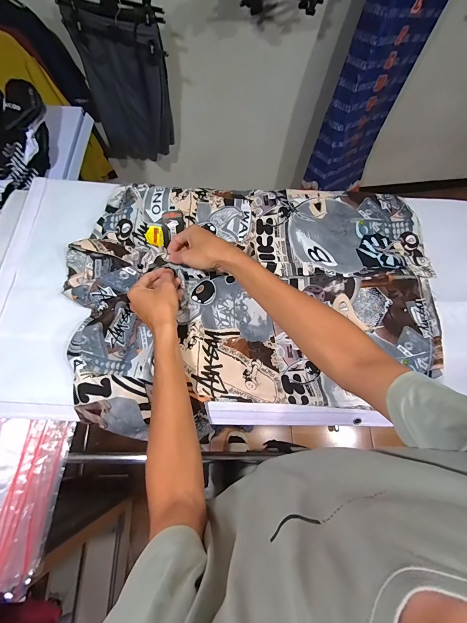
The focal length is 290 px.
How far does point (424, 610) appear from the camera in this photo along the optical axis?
6.24 inches

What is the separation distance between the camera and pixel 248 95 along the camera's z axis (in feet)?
4.49

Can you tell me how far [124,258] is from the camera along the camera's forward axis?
545mm

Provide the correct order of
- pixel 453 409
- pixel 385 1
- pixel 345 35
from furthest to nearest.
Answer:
pixel 345 35 > pixel 385 1 > pixel 453 409

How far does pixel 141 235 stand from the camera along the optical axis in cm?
57.1

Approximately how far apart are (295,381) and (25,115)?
92.4cm

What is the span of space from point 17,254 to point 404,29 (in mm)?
1537

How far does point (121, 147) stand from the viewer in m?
1.33

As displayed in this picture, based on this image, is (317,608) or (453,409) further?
(453,409)

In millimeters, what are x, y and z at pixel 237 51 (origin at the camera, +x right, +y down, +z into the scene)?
(16, -1107, 1243)

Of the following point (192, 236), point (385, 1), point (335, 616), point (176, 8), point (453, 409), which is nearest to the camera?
point (335, 616)

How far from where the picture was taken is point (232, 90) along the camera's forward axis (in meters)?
1.35

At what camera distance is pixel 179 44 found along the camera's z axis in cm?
120.4

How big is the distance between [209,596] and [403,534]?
0.530ft

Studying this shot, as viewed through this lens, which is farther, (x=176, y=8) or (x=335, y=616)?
(x=176, y=8)

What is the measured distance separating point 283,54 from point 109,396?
61.53 inches

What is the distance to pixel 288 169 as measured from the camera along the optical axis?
1.64 meters

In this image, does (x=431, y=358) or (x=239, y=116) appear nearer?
(x=431, y=358)

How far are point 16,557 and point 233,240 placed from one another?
2.263ft

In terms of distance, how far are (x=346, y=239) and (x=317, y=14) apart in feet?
3.88

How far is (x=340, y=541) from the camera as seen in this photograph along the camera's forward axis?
0.23 metres

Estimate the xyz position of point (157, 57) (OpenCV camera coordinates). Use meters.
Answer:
(-0.264, -0.881, 1.012)

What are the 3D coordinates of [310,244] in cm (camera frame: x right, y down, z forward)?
(15.6, -13.6, 59.1)
